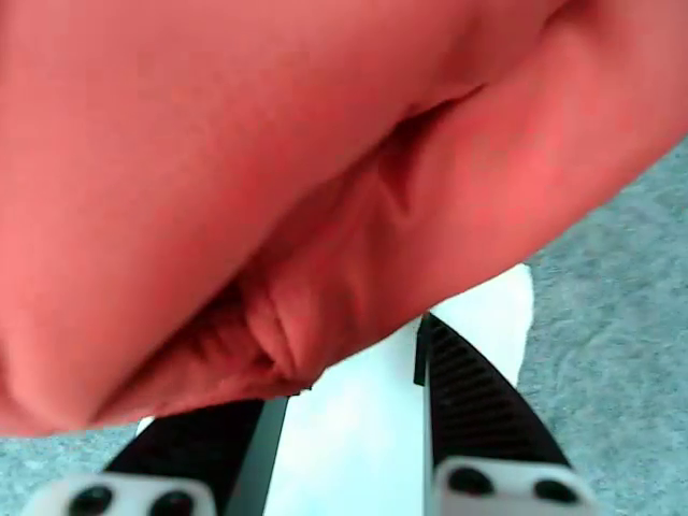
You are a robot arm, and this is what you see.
Estimate depth: point (520, 447).
Answer:
8 centimetres.
Point (533, 486) closer than 20 centimetres to the lens? (yes/no)
Answer:
Yes.
Work out how far point (617, 264) is from point (604, 357).
Answer:
4 centimetres.
